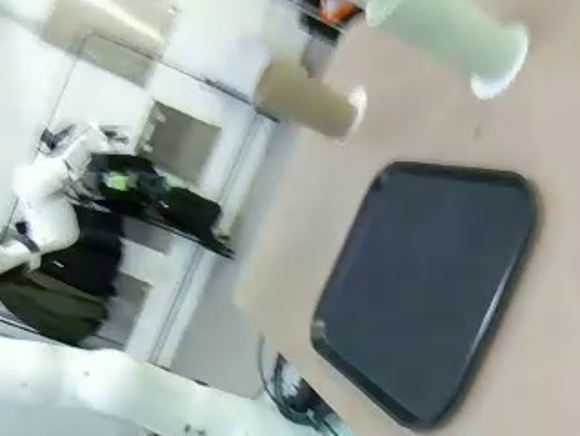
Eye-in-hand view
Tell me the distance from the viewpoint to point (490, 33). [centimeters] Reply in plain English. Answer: The z-distance from the camera to point (490, 33) is 67.8 cm.
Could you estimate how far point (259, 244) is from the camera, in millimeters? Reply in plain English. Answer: The estimated depth of point (259, 244) from the camera is 1233 mm.
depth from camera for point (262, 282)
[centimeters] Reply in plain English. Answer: From the viewpoint of this photo, point (262, 282) is 113.8 cm away.
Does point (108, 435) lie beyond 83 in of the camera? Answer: Yes.
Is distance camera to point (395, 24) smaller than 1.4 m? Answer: Yes.
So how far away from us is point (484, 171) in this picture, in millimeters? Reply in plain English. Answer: The z-distance from the camera to point (484, 171) is 655 mm.
